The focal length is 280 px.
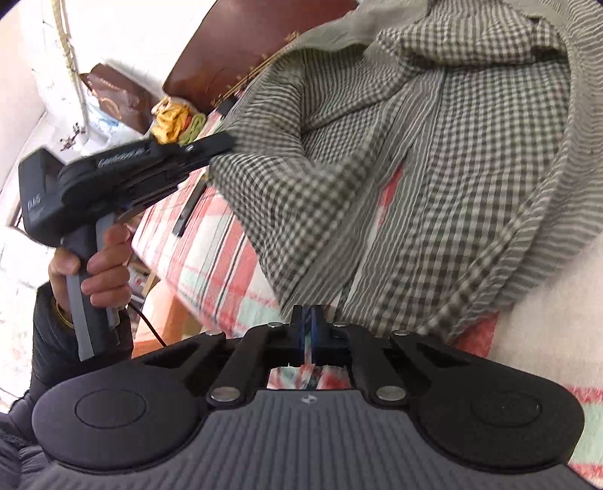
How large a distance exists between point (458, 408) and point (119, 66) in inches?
54.05

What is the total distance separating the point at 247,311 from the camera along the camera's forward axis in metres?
0.24

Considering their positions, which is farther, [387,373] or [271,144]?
[271,144]

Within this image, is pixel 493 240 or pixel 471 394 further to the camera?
pixel 493 240

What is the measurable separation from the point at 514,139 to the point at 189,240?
0.45 meters

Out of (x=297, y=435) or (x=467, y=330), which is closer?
(x=297, y=435)

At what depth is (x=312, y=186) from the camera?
0.600 feet

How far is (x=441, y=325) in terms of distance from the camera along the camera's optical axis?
112mm

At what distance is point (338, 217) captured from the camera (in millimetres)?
182

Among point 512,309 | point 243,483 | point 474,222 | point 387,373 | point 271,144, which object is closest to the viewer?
point 243,483

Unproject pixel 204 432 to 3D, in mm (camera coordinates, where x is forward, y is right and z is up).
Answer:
(44, -20, -37)

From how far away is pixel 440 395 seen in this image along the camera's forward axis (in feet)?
0.18

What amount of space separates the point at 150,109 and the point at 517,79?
1.25 meters

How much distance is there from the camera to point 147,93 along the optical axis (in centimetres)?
91.6

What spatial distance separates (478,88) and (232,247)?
0.923 feet

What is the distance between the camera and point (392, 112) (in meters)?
0.19

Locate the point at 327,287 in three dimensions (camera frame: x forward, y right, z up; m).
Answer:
(0.175, 0.012, -0.026)

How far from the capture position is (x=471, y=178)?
0.433ft

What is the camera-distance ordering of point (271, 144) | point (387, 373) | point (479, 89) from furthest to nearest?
1. point (271, 144)
2. point (479, 89)
3. point (387, 373)

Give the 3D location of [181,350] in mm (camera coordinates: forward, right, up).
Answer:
(77, -39, -33)

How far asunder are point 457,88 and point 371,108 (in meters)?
0.08

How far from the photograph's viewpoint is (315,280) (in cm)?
17.9
